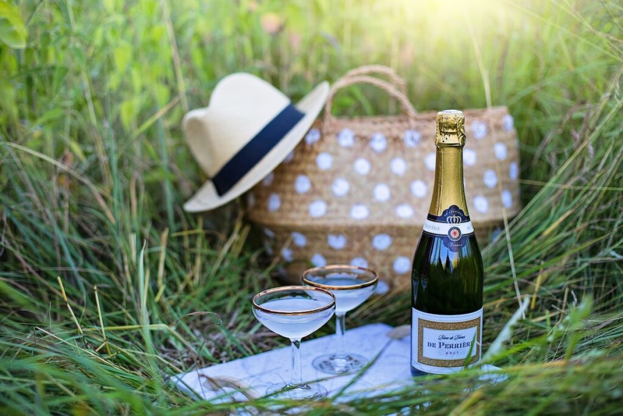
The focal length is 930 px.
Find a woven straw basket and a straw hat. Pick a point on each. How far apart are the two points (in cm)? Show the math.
Woven straw basket: at (378, 185), depth ≈ 135.9 cm
Straw hat: at (244, 134), depth ≈ 138.4 cm
Offset across the image ≈ 21.0 cm
Depth offset = 138.4 − 135.9 = 2.5 cm
Total distance = √(offset across the image² + depth offset²) = √(21.0² + 2.5²) = 21.1 cm
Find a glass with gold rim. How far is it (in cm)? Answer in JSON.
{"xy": [294, 327], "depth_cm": 105.8}
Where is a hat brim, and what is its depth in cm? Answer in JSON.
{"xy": [268, 161], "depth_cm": 136.9}
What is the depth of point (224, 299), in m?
1.367
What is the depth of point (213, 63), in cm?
164.8
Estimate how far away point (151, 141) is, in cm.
163.9
